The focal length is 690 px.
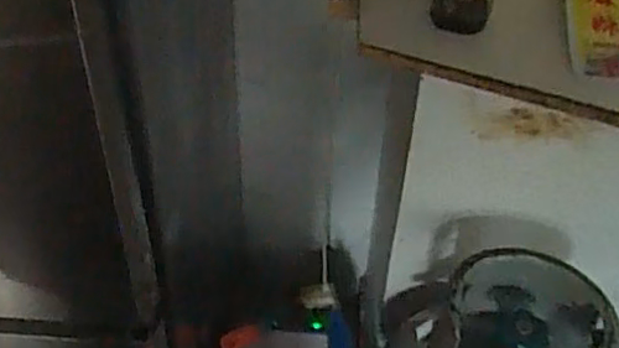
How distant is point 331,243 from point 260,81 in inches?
16.78

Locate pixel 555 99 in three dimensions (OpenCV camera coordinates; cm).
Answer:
(21.0, -6.7, 64.7)

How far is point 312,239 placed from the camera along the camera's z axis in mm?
1429

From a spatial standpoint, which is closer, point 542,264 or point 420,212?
point 542,264

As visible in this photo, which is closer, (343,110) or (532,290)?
(532,290)

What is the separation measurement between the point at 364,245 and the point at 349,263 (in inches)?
2.00

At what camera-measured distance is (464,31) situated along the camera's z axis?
2.314 ft

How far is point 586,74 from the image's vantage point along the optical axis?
66.5 cm

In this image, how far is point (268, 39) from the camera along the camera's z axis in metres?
1.068

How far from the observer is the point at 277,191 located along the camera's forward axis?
135.8cm

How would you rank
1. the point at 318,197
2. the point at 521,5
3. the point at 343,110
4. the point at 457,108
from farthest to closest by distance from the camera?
the point at 318,197
the point at 343,110
the point at 457,108
the point at 521,5

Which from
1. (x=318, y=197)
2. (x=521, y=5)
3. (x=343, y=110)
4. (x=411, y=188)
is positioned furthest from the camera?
(x=318, y=197)

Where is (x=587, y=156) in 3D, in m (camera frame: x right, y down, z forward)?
(0.330, -0.024, 0.912)

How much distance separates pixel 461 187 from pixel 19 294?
62.2 cm

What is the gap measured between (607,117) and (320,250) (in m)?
0.855

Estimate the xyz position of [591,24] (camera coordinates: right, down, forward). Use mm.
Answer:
(260, -144, 701)

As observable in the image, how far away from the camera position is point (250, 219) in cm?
140.3

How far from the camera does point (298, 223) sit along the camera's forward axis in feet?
4.615

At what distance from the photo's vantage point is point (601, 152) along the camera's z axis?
35.63 inches

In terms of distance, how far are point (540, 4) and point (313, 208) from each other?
73.6cm

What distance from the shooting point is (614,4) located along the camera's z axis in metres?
0.718

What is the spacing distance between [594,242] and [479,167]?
0.199 metres
